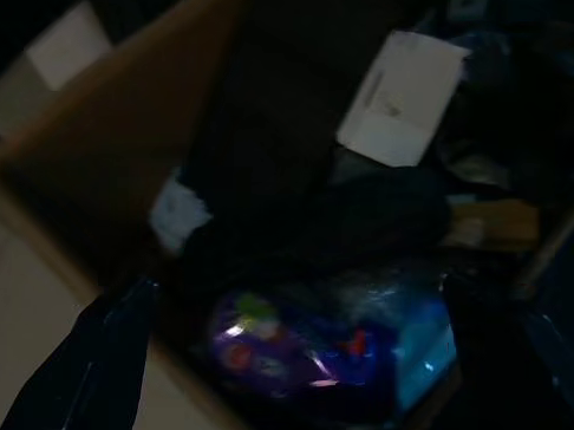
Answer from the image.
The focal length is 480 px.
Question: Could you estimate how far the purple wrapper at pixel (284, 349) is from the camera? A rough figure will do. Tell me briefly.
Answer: It's about 26 centimetres away.

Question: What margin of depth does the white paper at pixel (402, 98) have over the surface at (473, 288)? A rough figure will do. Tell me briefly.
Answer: My estimate is 23 centimetres.

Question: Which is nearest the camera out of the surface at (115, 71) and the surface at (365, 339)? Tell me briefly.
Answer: The surface at (365, 339) is closer.

